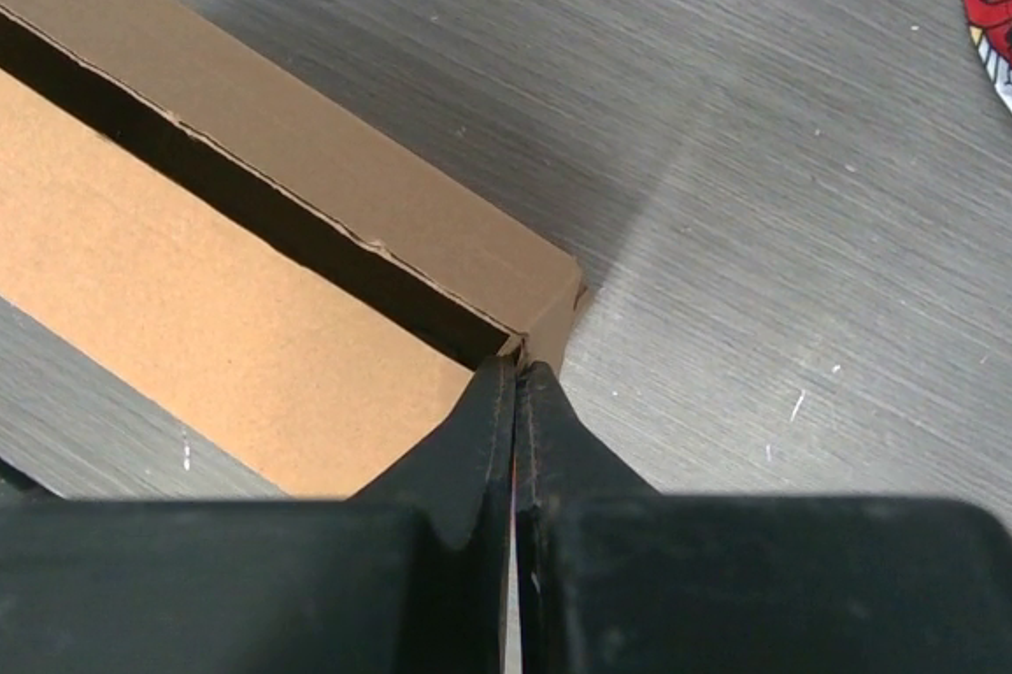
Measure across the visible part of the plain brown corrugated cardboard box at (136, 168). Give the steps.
Real span: about 9.5 cm
Edges: (39, 319), (223, 35)
Span in pixels = sqrt((223 - 39)^2 + (319 - 35)^2) = 338 px
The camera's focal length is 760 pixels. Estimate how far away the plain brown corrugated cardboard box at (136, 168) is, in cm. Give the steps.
Distance from the camera = focal length * real span / span in pixels = 760 * 9.5 / 338 = 21.4 cm
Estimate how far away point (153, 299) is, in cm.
20.4
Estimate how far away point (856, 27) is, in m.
0.328
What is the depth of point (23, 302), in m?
0.212
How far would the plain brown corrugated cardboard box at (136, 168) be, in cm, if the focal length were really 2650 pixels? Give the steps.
Distance from the camera = focal length * real span / span in pixels = 2650 * 9.5 / 338 = 74.5 cm
